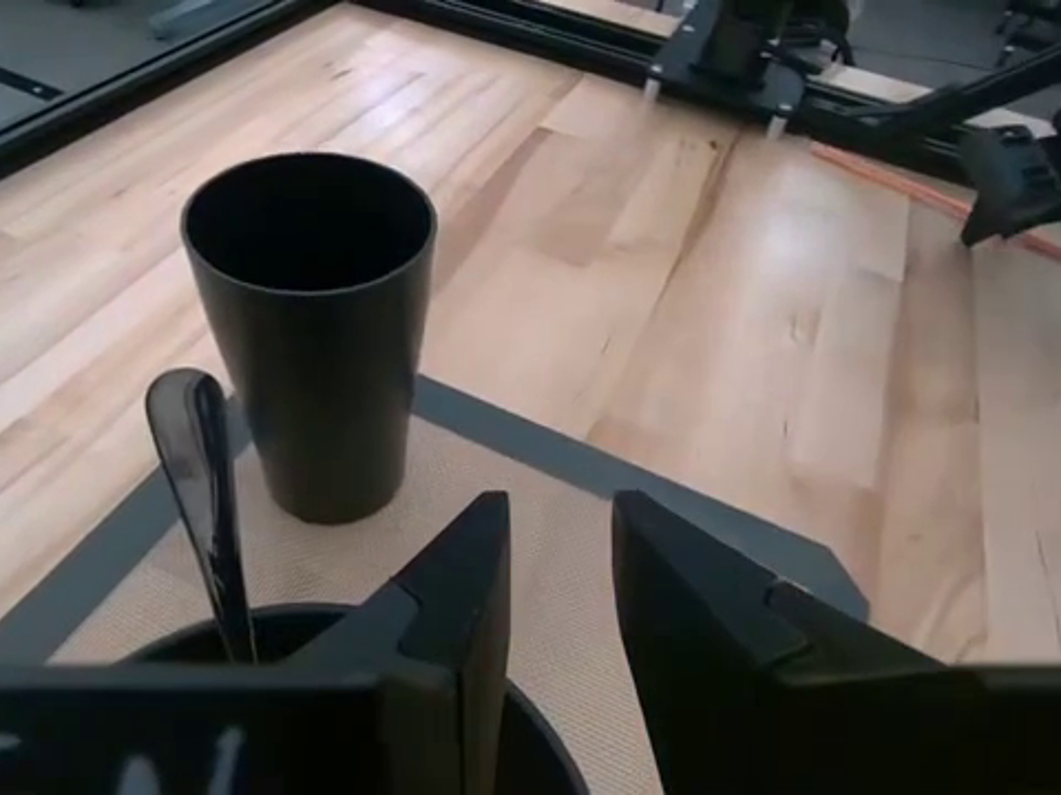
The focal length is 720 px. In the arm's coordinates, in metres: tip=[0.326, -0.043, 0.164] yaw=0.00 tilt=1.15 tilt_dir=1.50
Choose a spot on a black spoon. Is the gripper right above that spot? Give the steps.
Black spoon: at (202, 506)
Where the gripper would land: below the picture
Gap right in the picture ≈ -0.077 m
Gap up in the picture ≈ 0.048 m
Picture right, in the arm's axes = (cos(yaw), sin(yaw)) = (cos(0.00), sin(0.00)) = (1.000, 0.000)
Picture up, in the arm's axes = (-sin(yaw), cos(yaw)) = (0.000, 1.000)
Move = gap right × picture right + gap up × picture up = -0.077 × (1.000, 0.000) + 0.048 × (0.000, 1.000) = (-0.077, 0.048) m
New position = tip + move = (0.326, -0.043) + (-0.077, 0.048) = (0.249, 0.005) m
Distance to move = √((-0.077)² + 0.048²) = 0.091 m
Lined up (within 0.02 m)? 0.091 ≥ 0.02, so no
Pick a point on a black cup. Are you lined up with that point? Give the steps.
Black cup: at (312, 332)
Where the gripper would land: below the picture
Gap right in the picture ≈ -0.058 m
Gap up in the picture ≈ 0.100 m
Picture right, in the arm's axes = (cos(yaw), sin(yaw)) = (cos(0.00), sin(0.00)) = (1.000, 0.000)
Picture up, in the arm's axes = (-sin(yaw), cos(yaw)) = (0.000, 1.000)
Move = gap right × picture right + gap up × picture up = -0.058 × (1.000, 0.000) + 0.100 × (0.000, 1.000) = (-0.058, 0.100) m
New position = tip + move = (0.326, -0.043) + (-0.058, 0.100) = (0.268, 0.057) m
Distance to move = √((-0.058)² + 0.100²) = 0.116 m
Lined up (within 0.02 m)? 0.116 ≥ 0.02, so no
